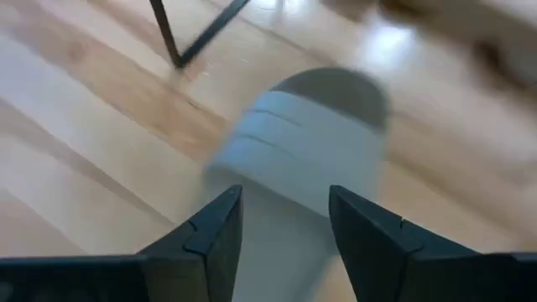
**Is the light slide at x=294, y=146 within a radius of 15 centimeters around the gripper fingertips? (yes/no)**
yes

